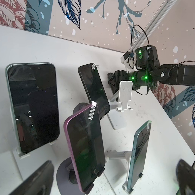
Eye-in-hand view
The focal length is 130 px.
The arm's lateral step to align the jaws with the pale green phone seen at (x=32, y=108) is 134 millimeters to the left.
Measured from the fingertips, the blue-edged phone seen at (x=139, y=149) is 202 millimeters away.
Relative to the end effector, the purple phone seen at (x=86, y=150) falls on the left.
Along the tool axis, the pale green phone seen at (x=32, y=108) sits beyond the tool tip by 119 millimeters.
